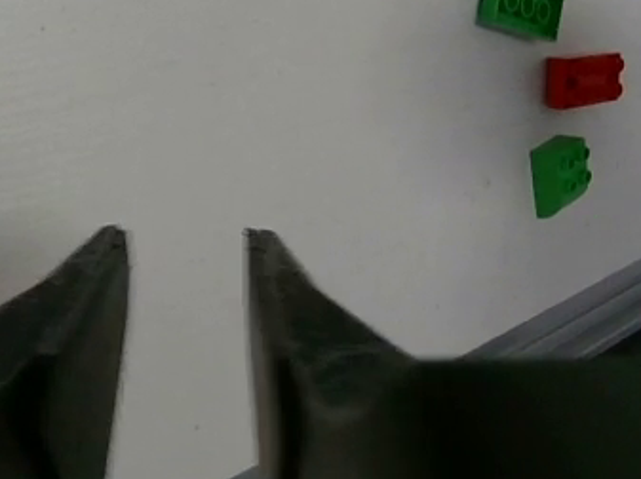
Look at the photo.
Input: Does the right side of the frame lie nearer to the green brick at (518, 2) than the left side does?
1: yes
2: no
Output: 1
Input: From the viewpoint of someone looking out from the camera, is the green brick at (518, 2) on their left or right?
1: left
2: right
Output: 2
